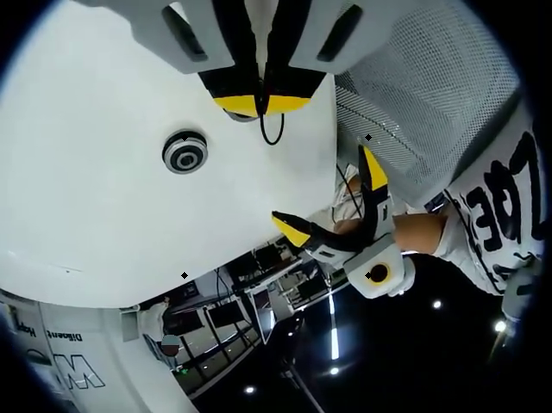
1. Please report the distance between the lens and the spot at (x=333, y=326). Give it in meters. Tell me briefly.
Close to 3.06 metres.
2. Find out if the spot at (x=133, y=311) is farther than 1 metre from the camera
Yes.
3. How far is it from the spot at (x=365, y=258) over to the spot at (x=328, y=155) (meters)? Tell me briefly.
About 0.19 metres apart.
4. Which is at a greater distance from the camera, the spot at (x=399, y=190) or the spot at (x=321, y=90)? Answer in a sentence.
The spot at (x=399, y=190), it's more distant.
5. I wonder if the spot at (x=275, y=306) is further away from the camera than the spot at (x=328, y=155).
Yes.
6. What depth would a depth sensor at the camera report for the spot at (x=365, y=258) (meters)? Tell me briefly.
Roughly 0.20 metres from the viewpoint.
